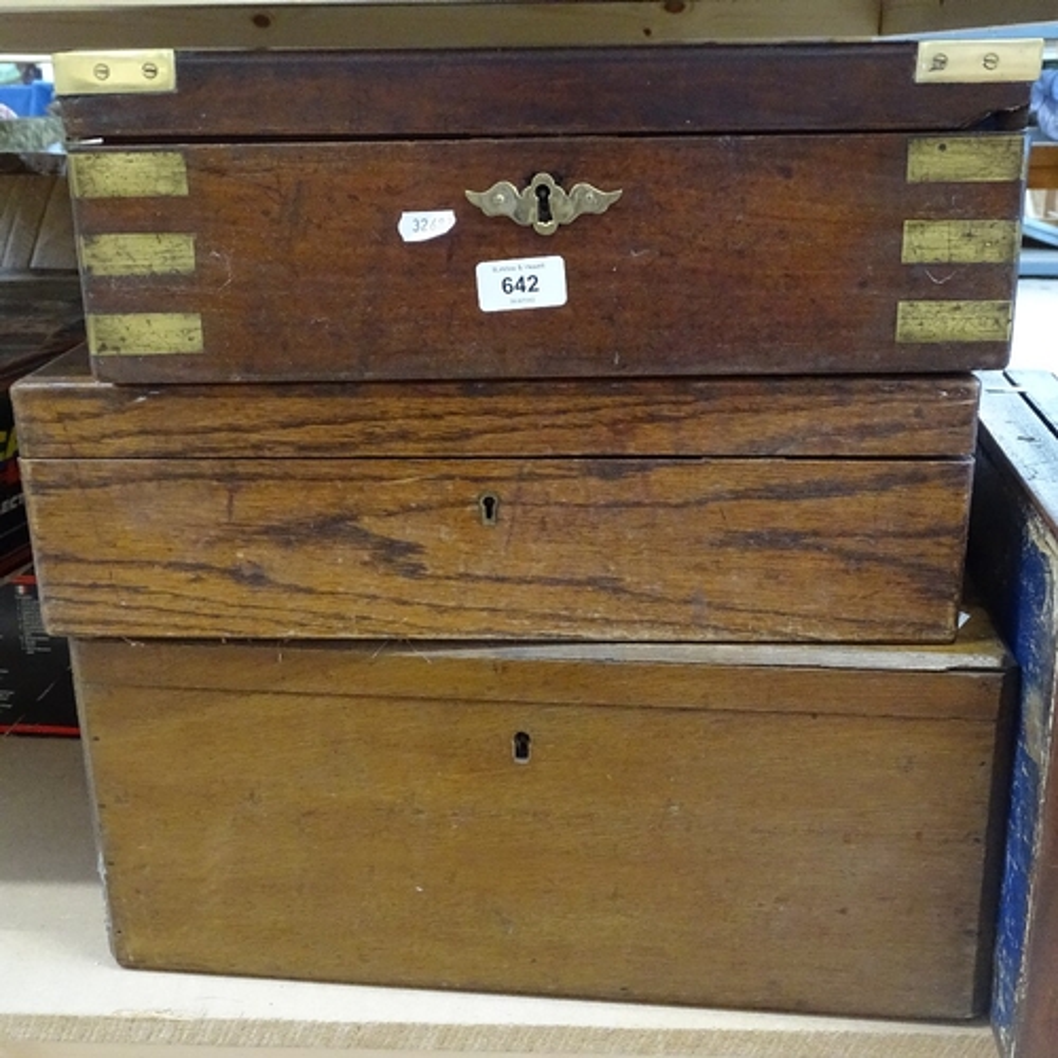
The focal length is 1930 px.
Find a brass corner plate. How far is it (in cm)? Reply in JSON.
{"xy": [978, 62], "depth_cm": 81.7}
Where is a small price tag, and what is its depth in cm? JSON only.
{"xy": [521, 284], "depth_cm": 85.1}
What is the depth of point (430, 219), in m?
0.845
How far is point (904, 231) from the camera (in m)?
0.838
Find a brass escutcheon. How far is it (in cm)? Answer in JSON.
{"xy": [542, 202], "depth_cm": 84.1}
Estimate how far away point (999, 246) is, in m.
0.838
